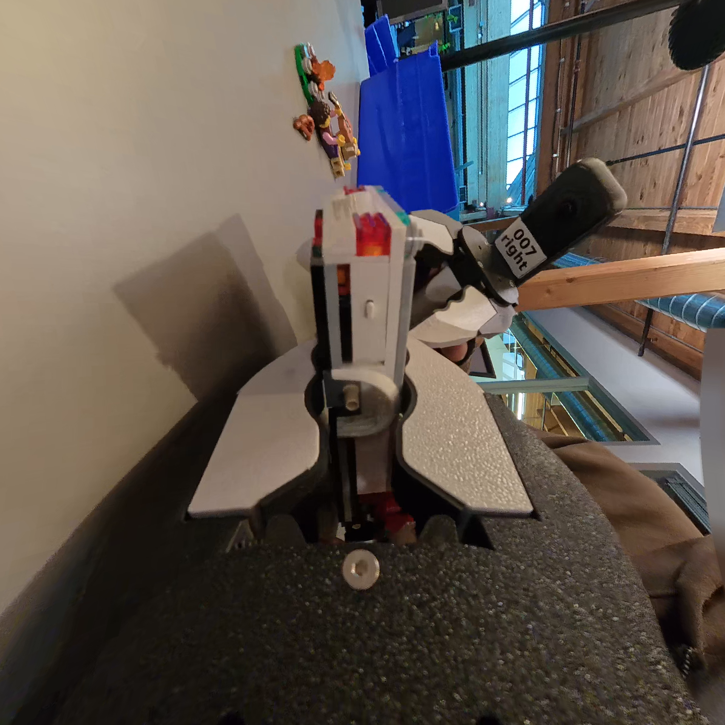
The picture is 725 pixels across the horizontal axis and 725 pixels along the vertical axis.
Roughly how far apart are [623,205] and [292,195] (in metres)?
0.20

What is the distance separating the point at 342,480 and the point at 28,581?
8.2cm

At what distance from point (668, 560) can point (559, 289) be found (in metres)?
1.68

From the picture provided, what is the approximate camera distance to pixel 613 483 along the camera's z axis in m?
0.32

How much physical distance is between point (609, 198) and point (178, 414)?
0.25 metres

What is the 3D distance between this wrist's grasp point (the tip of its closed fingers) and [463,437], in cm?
7.7

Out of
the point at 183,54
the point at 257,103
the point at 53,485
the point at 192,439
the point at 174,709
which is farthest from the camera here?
the point at 257,103

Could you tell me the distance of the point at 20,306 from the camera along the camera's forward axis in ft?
0.18

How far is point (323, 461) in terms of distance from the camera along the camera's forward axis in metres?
0.07

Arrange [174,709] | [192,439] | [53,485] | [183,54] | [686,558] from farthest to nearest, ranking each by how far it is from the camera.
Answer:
1. [686,558]
2. [183,54]
3. [192,439]
4. [53,485]
5. [174,709]

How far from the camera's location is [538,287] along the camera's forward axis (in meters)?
1.64

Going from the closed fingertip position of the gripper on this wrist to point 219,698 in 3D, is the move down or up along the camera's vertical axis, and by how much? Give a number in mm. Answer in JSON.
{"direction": "down", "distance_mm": 51}

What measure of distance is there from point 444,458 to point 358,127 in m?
0.43

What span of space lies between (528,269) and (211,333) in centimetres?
24.2

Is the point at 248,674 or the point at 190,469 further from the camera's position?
the point at 190,469

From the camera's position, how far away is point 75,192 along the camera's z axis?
0.214ft

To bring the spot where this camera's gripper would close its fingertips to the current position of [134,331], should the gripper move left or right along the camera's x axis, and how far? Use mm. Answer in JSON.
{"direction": "left", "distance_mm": 56}

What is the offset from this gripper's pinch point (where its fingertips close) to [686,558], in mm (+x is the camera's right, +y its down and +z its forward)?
(269, 172, 108)

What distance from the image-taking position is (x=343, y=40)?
33.3 centimetres

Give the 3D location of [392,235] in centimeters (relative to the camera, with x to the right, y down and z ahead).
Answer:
(0.7, -3.0, 7.2)

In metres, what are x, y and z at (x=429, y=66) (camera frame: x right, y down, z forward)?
(0.080, -0.355, 0.364)

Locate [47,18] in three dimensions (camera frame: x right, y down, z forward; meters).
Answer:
(-0.065, -0.070, 0.062)

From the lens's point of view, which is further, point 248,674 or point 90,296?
point 90,296

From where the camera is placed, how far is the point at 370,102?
38.5cm

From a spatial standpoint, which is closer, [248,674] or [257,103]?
[248,674]

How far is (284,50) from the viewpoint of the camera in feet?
0.58

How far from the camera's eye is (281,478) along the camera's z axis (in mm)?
68
